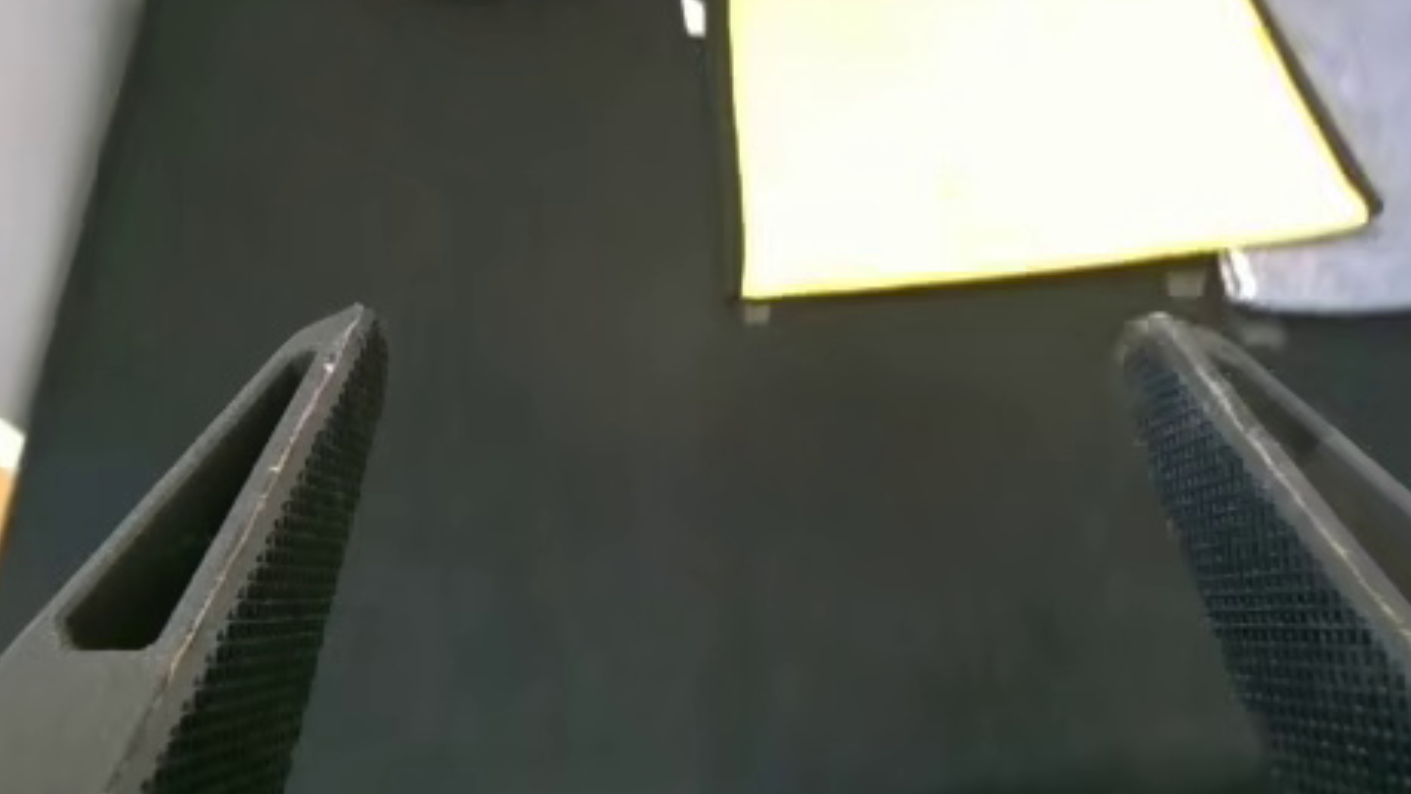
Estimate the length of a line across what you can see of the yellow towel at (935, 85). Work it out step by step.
True size ~ 28.0 cm
Edges: (735, 112), (1271, 41)
Size in the image = sqrt((1271 - 735)**2 + (112 - 41)**2) = 541 px
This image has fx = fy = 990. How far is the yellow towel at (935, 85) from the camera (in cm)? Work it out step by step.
Depth = focal length * true size / size in the image = 990 * 28.0 / 541 = 51.2 cm
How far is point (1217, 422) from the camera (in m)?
0.099
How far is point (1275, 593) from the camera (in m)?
0.089
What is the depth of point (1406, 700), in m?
0.073
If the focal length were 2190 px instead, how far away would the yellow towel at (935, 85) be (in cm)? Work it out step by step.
Depth = focal length * true size / size in the image = 2190 * 28.0 / 541 = 113.3 cm
